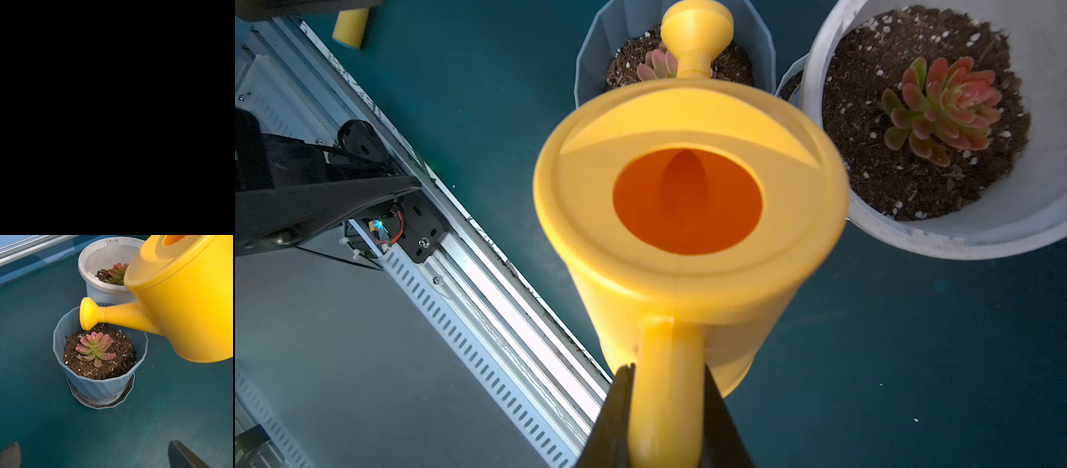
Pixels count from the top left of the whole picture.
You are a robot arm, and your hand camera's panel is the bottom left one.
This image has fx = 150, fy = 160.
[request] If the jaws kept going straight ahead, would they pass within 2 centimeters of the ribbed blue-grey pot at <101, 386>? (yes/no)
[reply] no
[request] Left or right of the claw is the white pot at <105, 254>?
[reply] right
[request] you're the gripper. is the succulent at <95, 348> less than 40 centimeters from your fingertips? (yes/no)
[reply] yes
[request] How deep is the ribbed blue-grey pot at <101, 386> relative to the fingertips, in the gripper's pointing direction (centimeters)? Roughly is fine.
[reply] about 10 centimeters
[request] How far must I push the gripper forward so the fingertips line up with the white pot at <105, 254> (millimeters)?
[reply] about 328 millimeters
